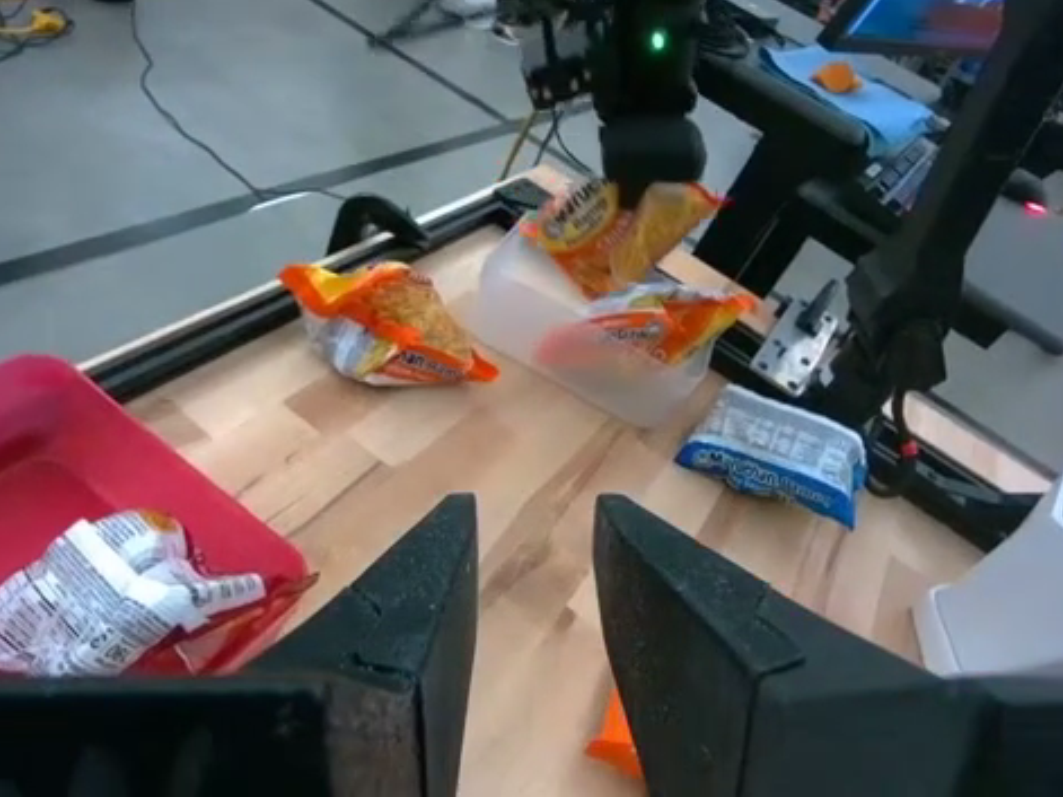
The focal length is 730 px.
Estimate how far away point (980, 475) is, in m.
0.678
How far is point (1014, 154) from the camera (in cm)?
47.8
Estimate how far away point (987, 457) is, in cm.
70.7
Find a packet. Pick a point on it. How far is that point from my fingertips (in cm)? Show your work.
Where the fingertips would meet: at (539, 525), depth ≈ 11.0 cm
Packet: at (382, 330), depth ≈ 49.5 cm
Ahead = object depth - fingertip depth = 49.5 - 11.0 = 38.5 cm
Right of the fingertips ≈ -7.0 cm
Down from the fingertips ≈ -6.4 cm
Straight-line distance = √(ahead² + right² + down²) = √(38.5² + (-7.0)² + (-6.4)²) = 39.7 cm
